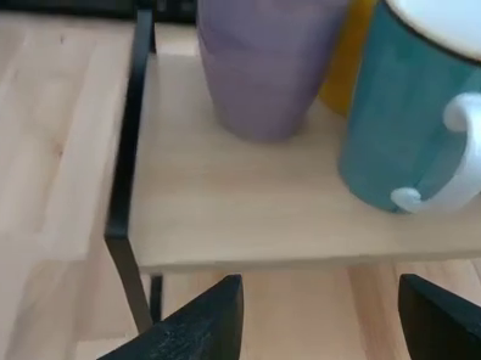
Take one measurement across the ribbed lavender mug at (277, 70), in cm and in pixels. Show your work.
True span ≈ 7.5 cm
Edges: (205, 70), (325, 70)
Span in pixels = 325 - 205 = 120 px
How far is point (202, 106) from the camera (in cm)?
29.5
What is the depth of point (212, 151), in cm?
27.0
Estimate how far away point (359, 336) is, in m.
0.361
